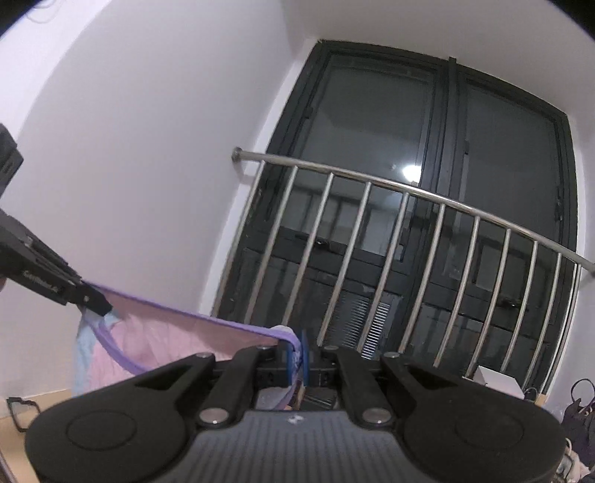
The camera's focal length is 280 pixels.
i need the depth for pixel (x=79, y=247)
1: 25.6 cm
2: 213.8 cm
3: 51.9 cm
4: 105.3 cm
Answer: 3
Range to pixel (x=386, y=466)?
1: 2.6 cm
2: 4.1 cm
Answer: 2
For this image, determine the depth of pixel (x=69, y=332).
1: 53.4 cm
2: 33.1 cm
Answer: 1
Tell me how far into the scene pixel (x=377, y=299) sits, measured from the camera.
1: 31.1 cm
2: 51.7 cm
3: 86.1 cm
Answer: 3
Quick one: pixel (x=349, y=125) or pixel (x=414, y=286), which is farther out from the camera?
1: pixel (x=349, y=125)
2: pixel (x=414, y=286)
Answer: 1
Depth of pixel (x=173, y=206) from the viewer?
1: 165.8 cm
2: 81.2 cm
Answer: 2
What is the distance between pixel (x=414, y=286) and pixel (x=173, y=206), measured point to point?
1: 29.0 cm
2: 49.8 cm
3: 85.4 cm
Answer: 3
